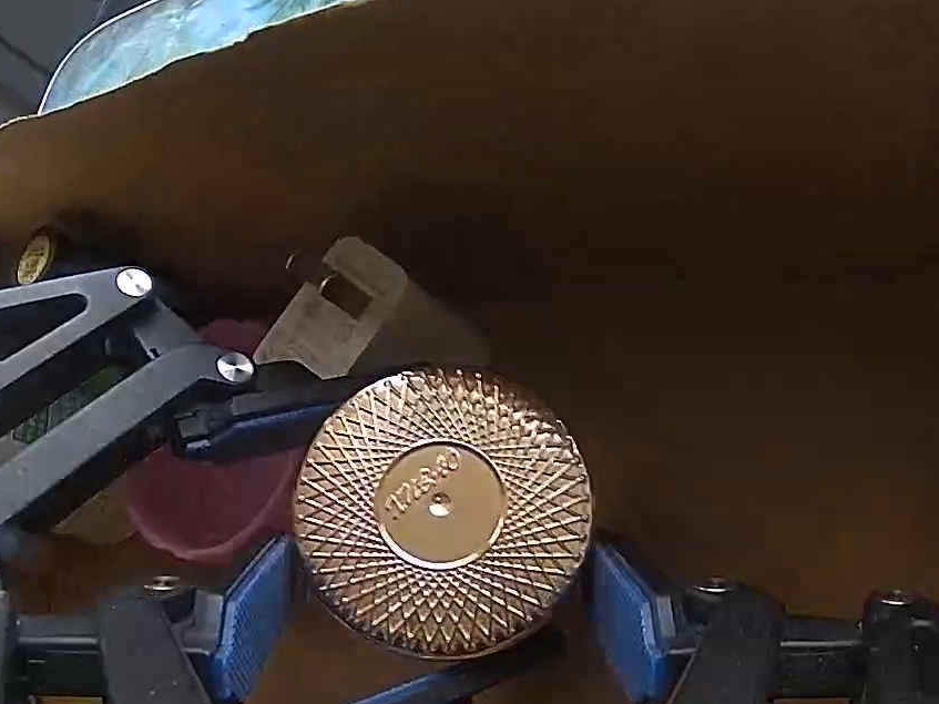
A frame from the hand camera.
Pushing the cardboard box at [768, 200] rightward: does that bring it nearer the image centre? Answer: No.
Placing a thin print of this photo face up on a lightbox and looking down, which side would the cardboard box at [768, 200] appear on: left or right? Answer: Right.
